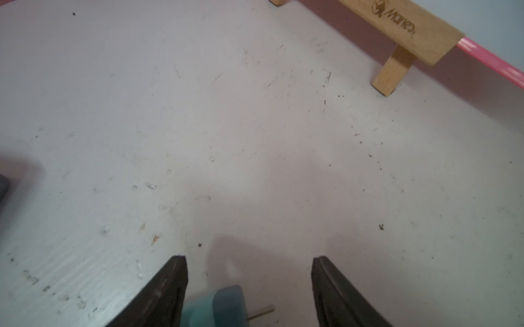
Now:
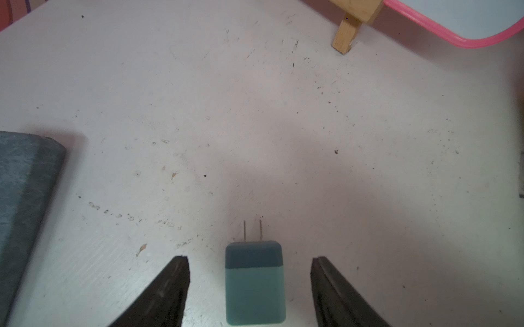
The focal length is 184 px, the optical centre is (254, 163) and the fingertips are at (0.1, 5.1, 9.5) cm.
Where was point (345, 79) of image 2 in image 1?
[389, 127]
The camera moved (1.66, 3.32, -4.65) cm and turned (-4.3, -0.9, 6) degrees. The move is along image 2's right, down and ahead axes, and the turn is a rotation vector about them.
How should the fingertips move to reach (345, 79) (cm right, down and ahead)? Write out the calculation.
Match in image 1: (389, 127)
Lens distortion: small
Corrected for the turn = (389, 127) rotated by (4.3, 0.9, -6) degrees = (391, 97)
Parallax in x = 391 - 345 = 46 px
Pixels from centre = 391 - 254 = 137 px
Depth = (focal length × move right - pixels from centre × move ahead) / parallax = (184 × 1.66 - 137 × (-4.65)) / 46 = (305.44 - (-637.05)) / 46 = 942.49 / 46 = 20.5 cm
Right of the camera ≈ 10.2 cm
Down from the camera ≈ -8.8 cm
From the fingertips = (right, down, depth) - fingertips = (10.2, -8.8, 20.5) - (0.1, 5.1, 9.5) = (10.1, -13.9, 11.0) cm
If I closed now, would that point be between the fingertips? no
